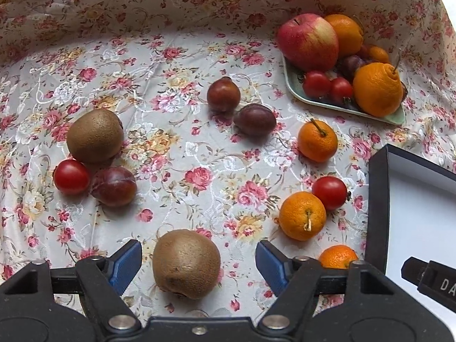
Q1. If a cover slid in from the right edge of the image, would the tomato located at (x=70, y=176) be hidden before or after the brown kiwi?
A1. after

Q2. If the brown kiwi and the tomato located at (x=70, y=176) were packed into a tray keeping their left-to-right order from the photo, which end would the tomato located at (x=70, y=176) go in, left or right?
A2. left

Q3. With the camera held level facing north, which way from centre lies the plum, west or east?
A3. west

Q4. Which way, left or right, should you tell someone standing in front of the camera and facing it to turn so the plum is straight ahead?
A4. right

